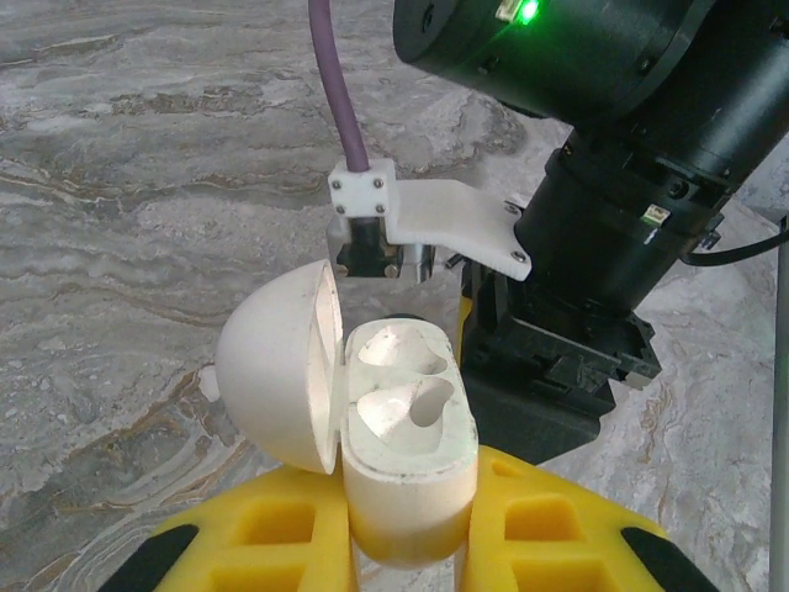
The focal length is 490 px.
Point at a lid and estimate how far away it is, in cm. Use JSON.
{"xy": [280, 342], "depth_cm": 6.6}
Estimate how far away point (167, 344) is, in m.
0.24
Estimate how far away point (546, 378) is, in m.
0.17
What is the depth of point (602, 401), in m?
0.18
